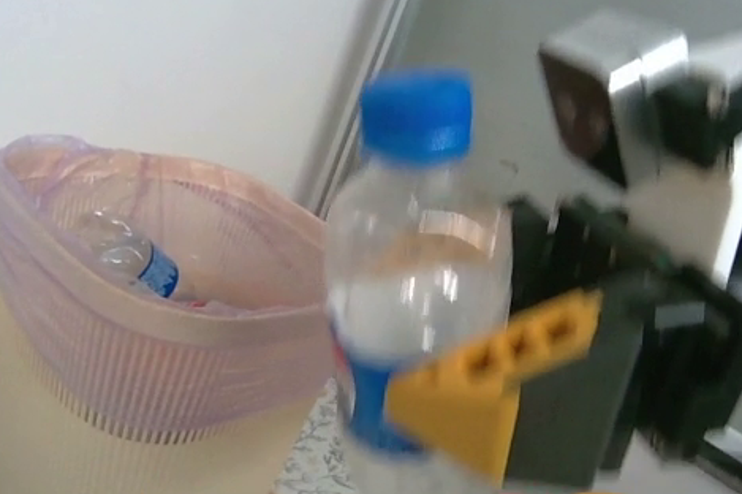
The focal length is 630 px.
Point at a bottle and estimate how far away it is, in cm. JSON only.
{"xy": [418, 247], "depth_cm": 17.1}
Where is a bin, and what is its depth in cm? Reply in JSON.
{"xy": [162, 406], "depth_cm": 37.0}
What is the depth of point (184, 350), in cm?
34.9
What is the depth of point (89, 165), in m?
0.493
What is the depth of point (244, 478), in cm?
48.3
